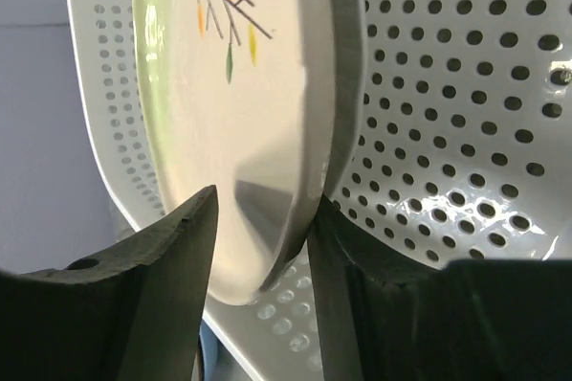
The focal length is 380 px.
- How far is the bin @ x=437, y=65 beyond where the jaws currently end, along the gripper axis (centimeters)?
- Around 4.3 centimetres
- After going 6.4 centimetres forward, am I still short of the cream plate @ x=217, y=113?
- No
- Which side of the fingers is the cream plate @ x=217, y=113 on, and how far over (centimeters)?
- 1.9 centimetres to the left
